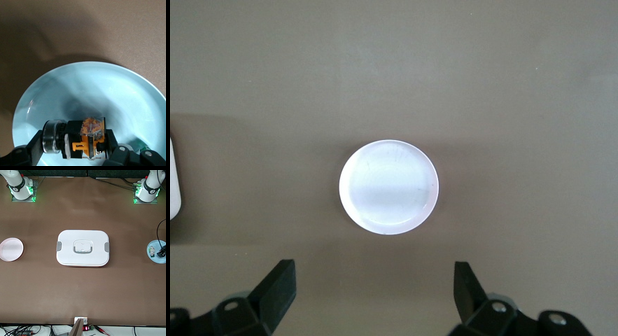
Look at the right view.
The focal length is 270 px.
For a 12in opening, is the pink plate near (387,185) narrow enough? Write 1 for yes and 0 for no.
1
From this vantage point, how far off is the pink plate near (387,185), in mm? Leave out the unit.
519
